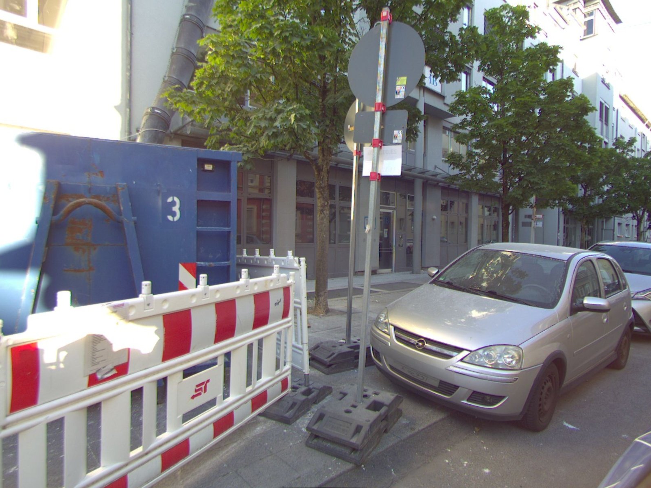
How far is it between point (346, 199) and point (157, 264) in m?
11.1

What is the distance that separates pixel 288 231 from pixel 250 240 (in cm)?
120

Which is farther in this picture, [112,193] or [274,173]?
[274,173]

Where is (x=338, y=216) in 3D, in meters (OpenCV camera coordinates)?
(0.48, -0.94, 14.38)

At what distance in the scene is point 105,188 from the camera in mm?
3179

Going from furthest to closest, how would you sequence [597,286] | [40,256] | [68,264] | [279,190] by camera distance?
[279,190] → [597,286] → [68,264] → [40,256]

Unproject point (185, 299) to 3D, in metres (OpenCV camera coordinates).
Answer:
(-2.86, 1.09, 8.25)

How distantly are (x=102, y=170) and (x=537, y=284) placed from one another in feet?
13.1

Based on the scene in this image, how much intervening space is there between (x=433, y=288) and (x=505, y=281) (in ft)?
2.33

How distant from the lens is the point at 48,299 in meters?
3.03

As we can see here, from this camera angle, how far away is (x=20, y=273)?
115 inches

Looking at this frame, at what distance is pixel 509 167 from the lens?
10842mm

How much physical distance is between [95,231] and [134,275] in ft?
1.46

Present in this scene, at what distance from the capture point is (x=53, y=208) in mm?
2875

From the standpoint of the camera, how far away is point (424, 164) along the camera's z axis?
48.7ft

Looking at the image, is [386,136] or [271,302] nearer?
[386,136]

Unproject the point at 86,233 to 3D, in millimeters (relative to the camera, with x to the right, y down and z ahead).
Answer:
(-1857, -80, 3139)

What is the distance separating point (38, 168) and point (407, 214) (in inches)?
637

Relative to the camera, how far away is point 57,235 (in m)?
3.05

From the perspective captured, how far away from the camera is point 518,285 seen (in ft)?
13.1

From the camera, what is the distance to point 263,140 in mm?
5197

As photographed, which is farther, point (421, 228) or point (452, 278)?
point (421, 228)

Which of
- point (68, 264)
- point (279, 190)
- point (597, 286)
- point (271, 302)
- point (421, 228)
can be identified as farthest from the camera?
point (421, 228)
